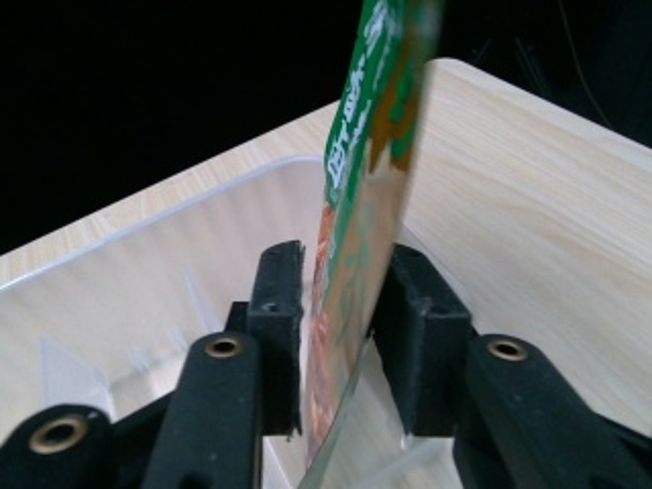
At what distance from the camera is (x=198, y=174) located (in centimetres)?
39.2

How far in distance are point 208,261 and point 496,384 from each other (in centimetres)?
20.3

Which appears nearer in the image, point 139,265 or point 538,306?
point 139,265

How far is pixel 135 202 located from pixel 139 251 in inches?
6.97

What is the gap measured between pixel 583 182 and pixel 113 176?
2.380 ft

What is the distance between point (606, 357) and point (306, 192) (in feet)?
0.579

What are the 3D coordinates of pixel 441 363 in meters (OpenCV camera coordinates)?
(0.019, 0.020, 0.076)

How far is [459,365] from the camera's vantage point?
0.076 m

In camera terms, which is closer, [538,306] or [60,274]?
[60,274]

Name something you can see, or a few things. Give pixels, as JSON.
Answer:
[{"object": "thin packet", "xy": [361, 214]}, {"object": "clear box", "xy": [119, 296]}]

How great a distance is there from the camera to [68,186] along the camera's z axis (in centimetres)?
73.8

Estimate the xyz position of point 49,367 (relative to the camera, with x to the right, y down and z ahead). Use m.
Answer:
(-0.152, 0.068, 0.231)

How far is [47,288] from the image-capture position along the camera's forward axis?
206mm

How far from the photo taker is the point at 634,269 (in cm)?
26.7

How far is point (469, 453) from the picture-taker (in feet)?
0.239

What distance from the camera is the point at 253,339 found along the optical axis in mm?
72

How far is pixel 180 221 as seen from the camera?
0.728 feet

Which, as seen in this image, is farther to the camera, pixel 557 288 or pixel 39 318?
pixel 557 288
